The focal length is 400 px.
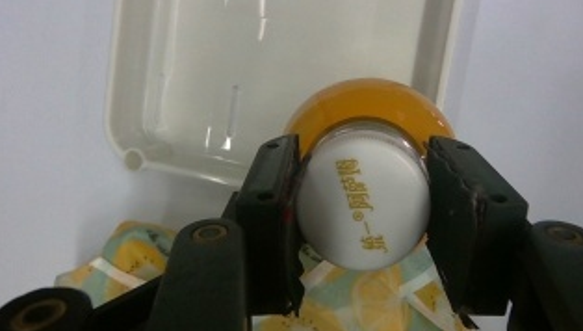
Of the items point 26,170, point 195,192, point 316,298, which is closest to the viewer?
point 316,298

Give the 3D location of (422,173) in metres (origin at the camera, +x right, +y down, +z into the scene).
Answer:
(0.031, 0.002, 0.092)

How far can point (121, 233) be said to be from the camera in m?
0.264

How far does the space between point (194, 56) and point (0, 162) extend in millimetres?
182

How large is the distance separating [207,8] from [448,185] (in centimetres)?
24.3

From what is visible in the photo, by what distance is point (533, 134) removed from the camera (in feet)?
0.821

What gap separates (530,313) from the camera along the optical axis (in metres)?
0.067

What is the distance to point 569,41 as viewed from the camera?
238 mm

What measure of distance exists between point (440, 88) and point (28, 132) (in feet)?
1.003

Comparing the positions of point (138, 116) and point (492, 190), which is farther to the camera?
point (138, 116)

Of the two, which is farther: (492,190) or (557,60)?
(557,60)

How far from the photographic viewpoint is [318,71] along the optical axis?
0.271 m

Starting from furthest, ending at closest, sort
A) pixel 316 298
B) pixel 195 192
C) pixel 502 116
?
pixel 195 192
pixel 502 116
pixel 316 298

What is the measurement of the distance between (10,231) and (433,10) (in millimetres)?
363

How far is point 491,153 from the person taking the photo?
0.258m

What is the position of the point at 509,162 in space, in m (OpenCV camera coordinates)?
(0.145, -0.002, 0.256)

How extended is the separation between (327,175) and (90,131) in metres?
0.275

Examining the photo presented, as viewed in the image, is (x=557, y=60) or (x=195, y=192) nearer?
(x=557, y=60)

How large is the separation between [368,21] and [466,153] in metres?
0.192

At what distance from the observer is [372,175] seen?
9.1 cm

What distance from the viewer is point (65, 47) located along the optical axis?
0.310m

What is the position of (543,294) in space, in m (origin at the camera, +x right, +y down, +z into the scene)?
(0.039, 0.020, 0.059)

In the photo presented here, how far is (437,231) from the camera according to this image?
0.302ft
